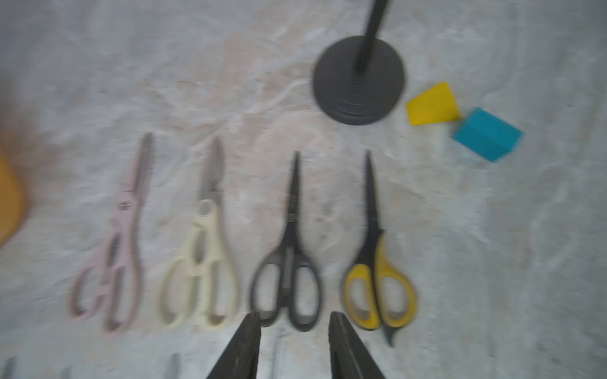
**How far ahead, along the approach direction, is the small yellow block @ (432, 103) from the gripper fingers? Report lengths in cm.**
20.0

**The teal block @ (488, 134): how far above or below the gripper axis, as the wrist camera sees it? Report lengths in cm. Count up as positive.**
+4.4

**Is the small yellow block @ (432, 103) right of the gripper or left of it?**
right

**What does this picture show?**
Four pairs of scissors lie in a row on a mottled grey surface, with a round black base and yellow and teal blocks beyond them and dark gripper tips at the bottom edge.

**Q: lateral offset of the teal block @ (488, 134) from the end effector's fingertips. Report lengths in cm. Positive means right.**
+19.9

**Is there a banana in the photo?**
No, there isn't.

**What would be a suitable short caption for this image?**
Scissors laid out before a gripper

